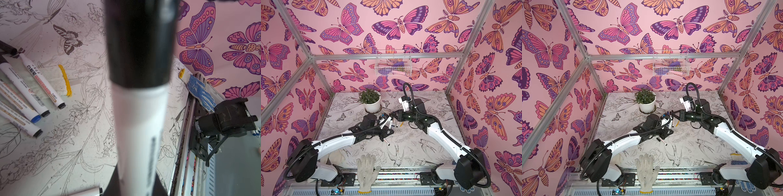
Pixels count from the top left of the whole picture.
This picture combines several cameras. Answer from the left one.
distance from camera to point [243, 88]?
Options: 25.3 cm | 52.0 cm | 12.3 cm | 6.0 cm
52.0 cm

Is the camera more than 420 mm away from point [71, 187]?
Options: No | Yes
No

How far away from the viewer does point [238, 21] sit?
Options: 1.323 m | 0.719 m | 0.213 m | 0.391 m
0.391 m

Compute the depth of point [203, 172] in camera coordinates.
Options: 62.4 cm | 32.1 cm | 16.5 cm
32.1 cm

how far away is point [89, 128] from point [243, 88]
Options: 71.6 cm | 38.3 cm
71.6 cm

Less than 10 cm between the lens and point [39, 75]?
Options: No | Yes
No

